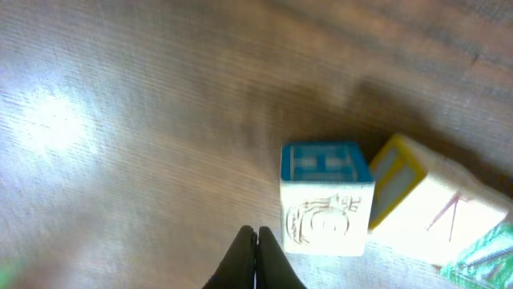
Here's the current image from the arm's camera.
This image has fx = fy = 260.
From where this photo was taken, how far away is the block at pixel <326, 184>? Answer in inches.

3.3in.

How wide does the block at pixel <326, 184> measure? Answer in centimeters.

2.9cm.

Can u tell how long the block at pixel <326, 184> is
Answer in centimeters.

4.2cm.

